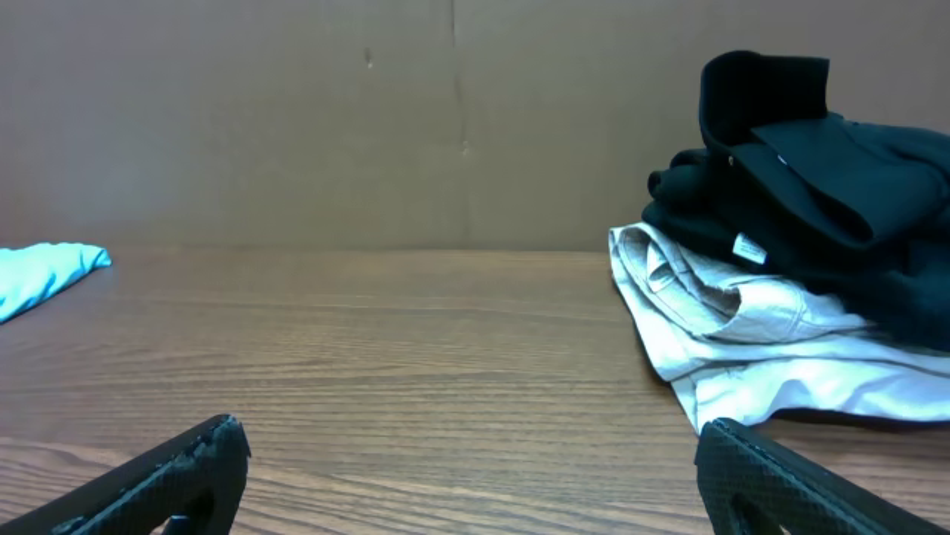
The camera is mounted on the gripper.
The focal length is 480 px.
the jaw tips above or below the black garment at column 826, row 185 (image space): below
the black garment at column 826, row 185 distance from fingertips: 13 inches
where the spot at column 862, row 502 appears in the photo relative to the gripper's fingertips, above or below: below
